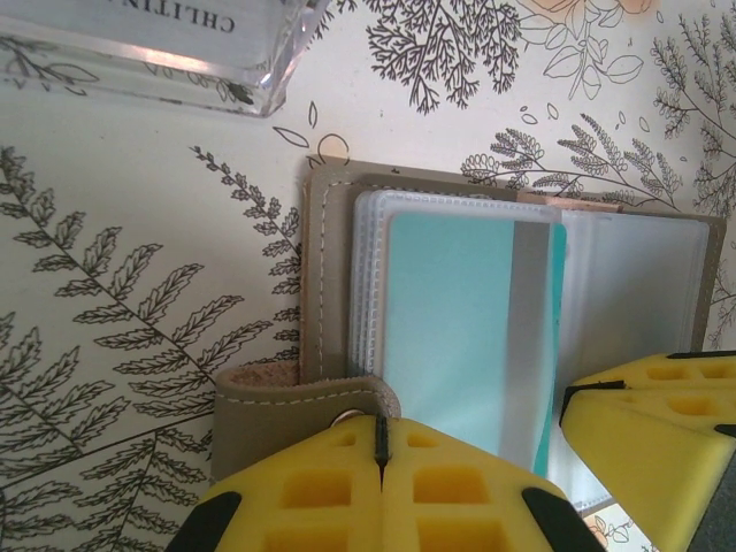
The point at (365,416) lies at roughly 3.5 in from the camera.
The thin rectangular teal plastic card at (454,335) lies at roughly 4.1 in from the camera.
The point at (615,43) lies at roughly 5.5 in from the camera.
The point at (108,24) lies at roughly 2.5 in from the camera.
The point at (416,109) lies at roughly 4.1 in from the camera.
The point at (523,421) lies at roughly 4.6 in from the camera.
